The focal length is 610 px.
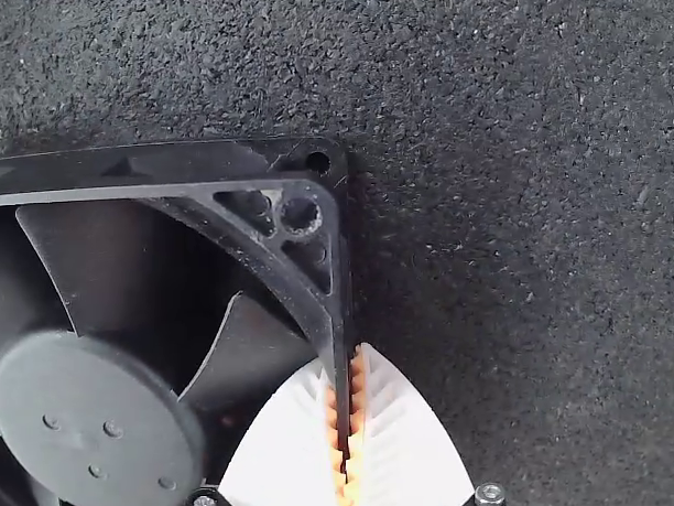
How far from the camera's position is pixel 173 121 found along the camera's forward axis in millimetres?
106

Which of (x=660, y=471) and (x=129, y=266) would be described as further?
(x=660, y=471)

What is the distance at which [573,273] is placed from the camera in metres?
0.103

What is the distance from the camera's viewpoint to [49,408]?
0.093m

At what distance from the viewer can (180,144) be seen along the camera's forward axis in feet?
0.343

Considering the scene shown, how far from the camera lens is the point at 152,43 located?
0.332ft

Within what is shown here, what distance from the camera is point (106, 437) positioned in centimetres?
9.5

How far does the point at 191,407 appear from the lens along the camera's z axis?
9.4 cm

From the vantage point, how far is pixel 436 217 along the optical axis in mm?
104

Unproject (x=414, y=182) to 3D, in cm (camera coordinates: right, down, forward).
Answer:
(1.3, -1.2, 10.3)

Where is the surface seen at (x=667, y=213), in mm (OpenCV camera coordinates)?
(60, -8, 95)

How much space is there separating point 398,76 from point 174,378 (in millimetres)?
62

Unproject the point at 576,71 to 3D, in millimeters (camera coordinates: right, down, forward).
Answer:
(40, -31, 90)

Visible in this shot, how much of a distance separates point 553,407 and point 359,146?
65 millimetres

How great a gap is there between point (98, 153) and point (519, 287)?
0.266 feet

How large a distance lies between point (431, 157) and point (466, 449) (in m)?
0.062

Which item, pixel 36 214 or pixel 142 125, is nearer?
pixel 36 214

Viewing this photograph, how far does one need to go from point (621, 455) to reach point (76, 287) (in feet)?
0.379

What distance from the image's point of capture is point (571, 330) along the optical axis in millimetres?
107

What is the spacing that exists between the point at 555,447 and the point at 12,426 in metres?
0.111

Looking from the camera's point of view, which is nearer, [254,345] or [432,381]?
[254,345]
